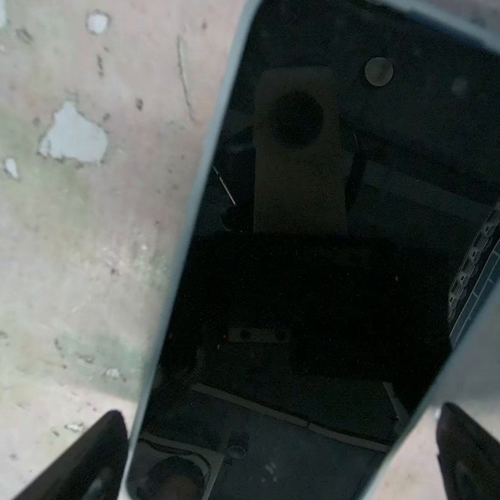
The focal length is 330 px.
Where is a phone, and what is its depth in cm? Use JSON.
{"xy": [393, 138], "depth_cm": 7.9}
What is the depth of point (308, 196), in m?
0.084
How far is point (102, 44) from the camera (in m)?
0.075
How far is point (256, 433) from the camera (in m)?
0.105
